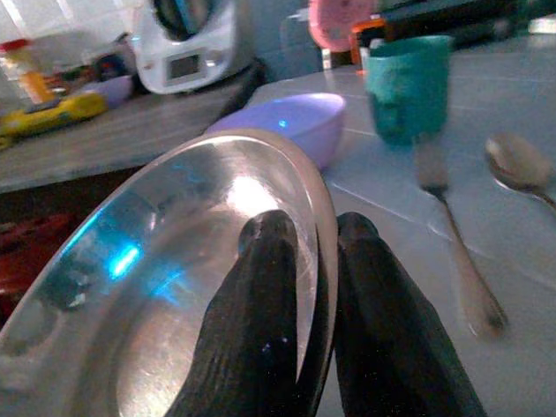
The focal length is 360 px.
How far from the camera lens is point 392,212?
251mm

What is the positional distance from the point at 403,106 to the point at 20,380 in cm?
32.4

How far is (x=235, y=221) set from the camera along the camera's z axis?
0.161 meters

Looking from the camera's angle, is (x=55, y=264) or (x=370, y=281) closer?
(x=370, y=281)

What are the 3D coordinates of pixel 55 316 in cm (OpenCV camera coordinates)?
(-10.3, 5.0, 16.6)

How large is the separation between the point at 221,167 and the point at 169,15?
2.729ft

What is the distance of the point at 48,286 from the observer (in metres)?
0.170

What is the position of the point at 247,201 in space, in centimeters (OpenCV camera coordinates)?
(-1.3, -0.3, 15.7)

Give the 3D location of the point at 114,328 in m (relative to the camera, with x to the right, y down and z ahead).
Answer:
(-0.076, 0.056, 0.167)

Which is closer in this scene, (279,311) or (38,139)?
(279,311)

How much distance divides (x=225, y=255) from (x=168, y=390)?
0.056 m

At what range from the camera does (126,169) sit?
0.597 metres

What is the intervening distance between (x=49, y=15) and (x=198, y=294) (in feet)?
4.250

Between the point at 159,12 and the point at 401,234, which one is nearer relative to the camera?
the point at 401,234

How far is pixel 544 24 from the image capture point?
0.597 meters

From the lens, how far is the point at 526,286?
171 millimetres

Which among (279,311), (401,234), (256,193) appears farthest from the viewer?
(401,234)

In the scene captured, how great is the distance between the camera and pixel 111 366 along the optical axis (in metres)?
0.157

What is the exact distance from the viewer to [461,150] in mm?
299

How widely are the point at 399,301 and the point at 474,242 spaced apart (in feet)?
0.541

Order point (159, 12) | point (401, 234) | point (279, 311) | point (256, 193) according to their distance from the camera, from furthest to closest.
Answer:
point (159, 12), point (401, 234), point (256, 193), point (279, 311)

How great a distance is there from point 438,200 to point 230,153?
0.162m

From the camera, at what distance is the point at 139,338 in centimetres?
16.0
